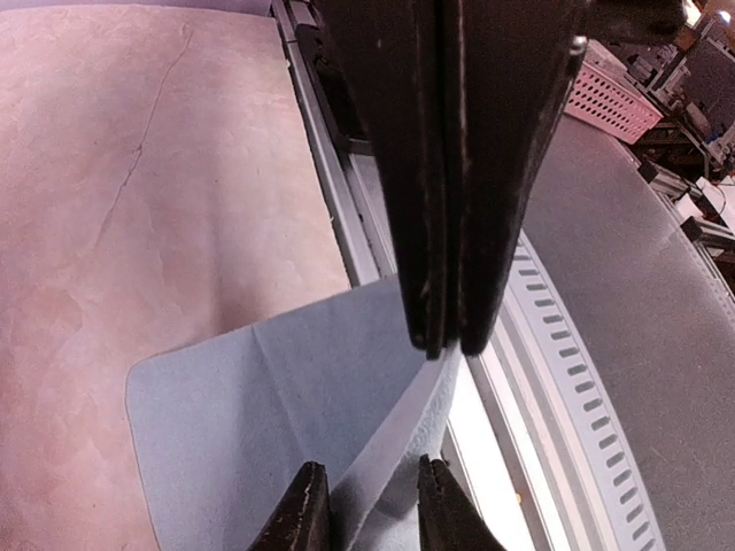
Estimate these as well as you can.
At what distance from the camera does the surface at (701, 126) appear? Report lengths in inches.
About 88.6 in.
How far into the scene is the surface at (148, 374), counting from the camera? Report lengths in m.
Estimated at 0.122 m.
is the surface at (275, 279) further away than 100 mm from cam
yep
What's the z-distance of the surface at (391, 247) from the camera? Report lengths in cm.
Roughly 20.3 cm.
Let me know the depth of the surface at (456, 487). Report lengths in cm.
Around 7.8 cm.
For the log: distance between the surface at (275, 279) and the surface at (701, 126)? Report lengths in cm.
354.0 cm or so.
